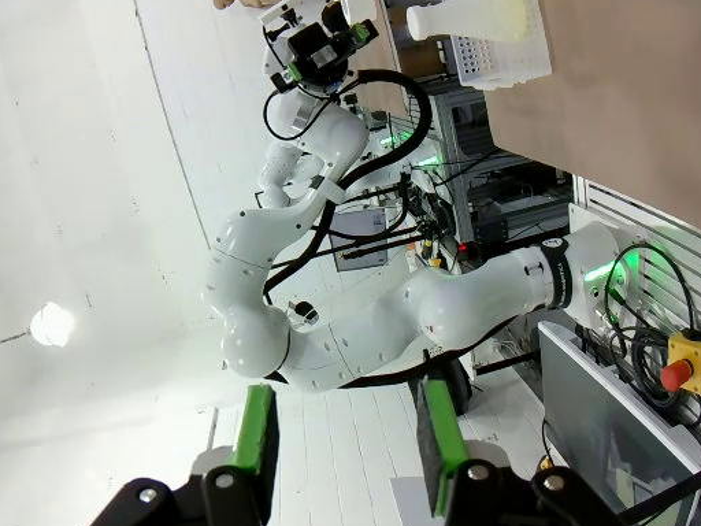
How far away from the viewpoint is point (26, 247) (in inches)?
180.52

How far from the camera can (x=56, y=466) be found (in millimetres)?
3133

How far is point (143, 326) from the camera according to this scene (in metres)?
5.060

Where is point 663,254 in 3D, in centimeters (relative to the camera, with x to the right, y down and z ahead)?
(49.6, -1.7, 67.5)

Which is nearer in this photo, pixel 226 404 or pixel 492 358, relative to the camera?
pixel 492 358

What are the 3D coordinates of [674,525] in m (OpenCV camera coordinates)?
(0.554, 0.435, 0.622)

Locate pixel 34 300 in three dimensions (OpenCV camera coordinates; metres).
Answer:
(-3.506, 0.401, 4.721)

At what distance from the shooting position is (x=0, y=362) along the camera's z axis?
14.192 feet

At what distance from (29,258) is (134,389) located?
205.0 centimetres

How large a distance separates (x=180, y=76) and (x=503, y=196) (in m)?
3.640

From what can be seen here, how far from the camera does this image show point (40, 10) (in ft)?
13.214

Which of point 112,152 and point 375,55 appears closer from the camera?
point 375,55

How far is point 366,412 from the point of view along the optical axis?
3210 millimetres

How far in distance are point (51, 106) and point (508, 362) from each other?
16.036ft

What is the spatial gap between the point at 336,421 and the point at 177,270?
105.91 inches

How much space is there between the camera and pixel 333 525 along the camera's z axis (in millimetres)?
2359

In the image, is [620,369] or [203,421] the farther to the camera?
[203,421]

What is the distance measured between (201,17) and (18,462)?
14.746 ft

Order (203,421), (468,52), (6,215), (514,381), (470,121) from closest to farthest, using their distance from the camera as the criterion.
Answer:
(468,52), (470,121), (514,381), (203,421), (6,215)

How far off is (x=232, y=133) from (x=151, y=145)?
0.842 meters

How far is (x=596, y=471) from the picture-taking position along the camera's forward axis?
93.2 centimetres

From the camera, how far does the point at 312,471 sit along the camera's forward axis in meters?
2.773

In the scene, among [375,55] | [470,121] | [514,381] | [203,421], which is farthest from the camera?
[203,421]
